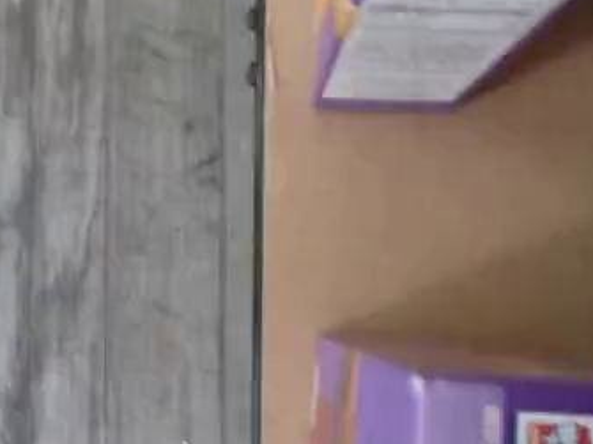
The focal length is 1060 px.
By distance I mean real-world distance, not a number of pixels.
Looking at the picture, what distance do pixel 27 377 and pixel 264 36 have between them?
0.549ft

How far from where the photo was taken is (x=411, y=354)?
231 mm

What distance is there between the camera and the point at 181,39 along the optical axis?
43.6cm

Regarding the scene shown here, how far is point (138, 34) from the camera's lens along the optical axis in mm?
435

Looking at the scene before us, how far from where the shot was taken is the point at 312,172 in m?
0.364

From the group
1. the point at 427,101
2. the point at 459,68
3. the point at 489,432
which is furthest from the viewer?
the point at 427,101

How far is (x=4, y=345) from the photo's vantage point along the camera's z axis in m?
0.422

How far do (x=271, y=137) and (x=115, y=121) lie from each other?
3.70 inches

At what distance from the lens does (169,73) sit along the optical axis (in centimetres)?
43.5

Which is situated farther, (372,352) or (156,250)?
(156,250)

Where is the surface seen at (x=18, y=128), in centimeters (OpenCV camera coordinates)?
(-11.3, -3.8, 42.9)

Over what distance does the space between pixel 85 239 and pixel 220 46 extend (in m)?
0.096

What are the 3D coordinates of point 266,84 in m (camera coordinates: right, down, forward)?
(-0.010, -0.047, 0.369)

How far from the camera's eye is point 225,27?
0.437 meters

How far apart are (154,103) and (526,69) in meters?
0.150

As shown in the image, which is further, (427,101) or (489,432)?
(427,101)

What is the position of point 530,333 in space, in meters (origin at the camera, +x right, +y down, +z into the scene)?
(0.078, 0.037, 0.362)

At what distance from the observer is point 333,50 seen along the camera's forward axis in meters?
0.283

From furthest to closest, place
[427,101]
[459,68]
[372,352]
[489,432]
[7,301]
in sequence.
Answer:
[7,301] → [427,101] → [459,68] → [372,352] → [489,432]

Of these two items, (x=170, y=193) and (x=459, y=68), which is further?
(x=170, y=193)

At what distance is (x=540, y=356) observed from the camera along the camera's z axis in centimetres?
36.1

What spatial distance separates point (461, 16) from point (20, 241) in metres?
0.240

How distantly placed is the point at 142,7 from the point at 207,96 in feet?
0.148
